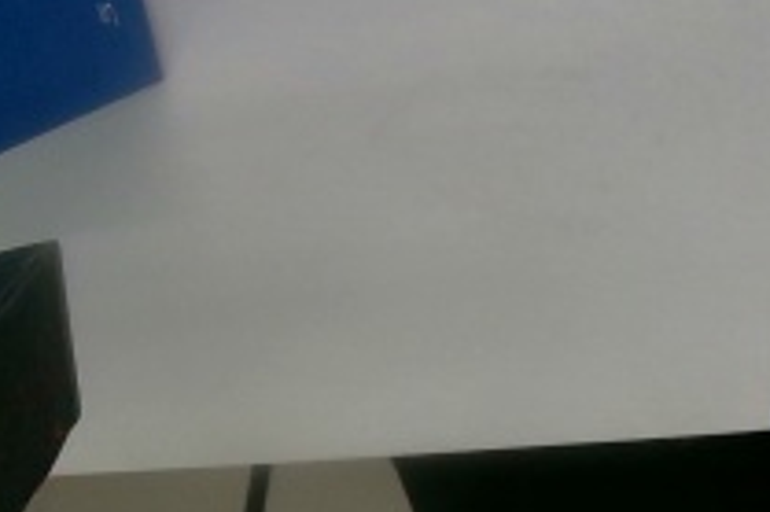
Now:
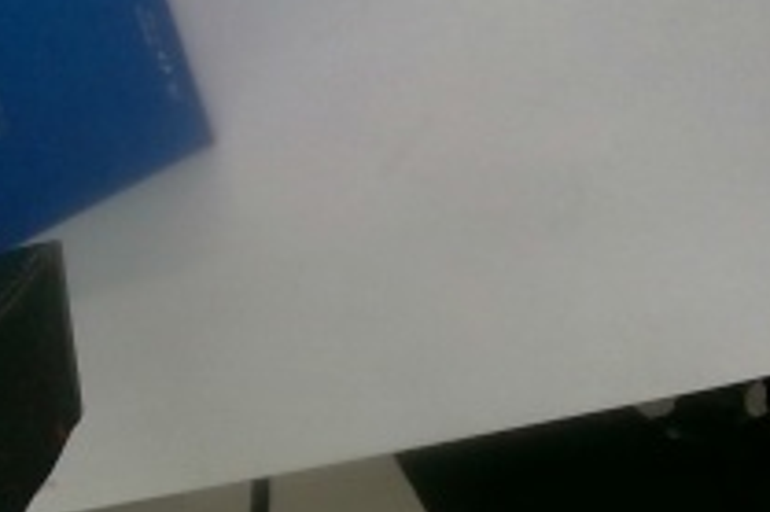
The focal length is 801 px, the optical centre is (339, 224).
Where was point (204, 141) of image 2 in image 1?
[150, 78]
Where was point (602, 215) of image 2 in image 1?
[627, 221]
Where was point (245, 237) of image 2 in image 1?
[192, 198]
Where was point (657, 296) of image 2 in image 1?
[679, 323]
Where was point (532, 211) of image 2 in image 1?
[543, 207]
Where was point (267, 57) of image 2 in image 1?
out of view
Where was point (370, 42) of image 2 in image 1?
out of view
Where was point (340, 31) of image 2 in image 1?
out of view
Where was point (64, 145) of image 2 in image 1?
out of view
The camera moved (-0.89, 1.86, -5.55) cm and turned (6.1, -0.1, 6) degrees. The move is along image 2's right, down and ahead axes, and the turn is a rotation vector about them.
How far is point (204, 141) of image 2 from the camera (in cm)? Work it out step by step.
In image 1: (150, 78)
Lens distortion: small
Without the rotation = (150, 78) rotated by (-6.1, 0.1, -6) degrees = (144, 185)
Disparity in x = 144 - 204 = -60 px
Pixels from centre = 144 - 339 = -195 px
Depth = (focal length · move right - pixels from centre · move ahead) / disparity = (801 · (-0.89) - (-195) · (-5.55)) / (-60) = (-712.89 - 1082.25) / (-60) = -1795.14 / (-60) = 29.9 cm
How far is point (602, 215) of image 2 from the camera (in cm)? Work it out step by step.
In image 1: (627, 221)
Lens distortion: small
Without the rotation = (627, 221) rotated by (-6.1, 0.1, -6) degrees = (632, 276)
Disparity in y = 276 - 215 = 61 px
Pixels from centre = 276 - 224 = 52 px
Depth = (focal length · move down - pixels from centre · move ahead) / disparity = (801 · 1.86 - 52 · (-5.55)) / 61 = (1489.86 - (-288.6)) / 61 = 1778.46 / 61 = 29.2 cm
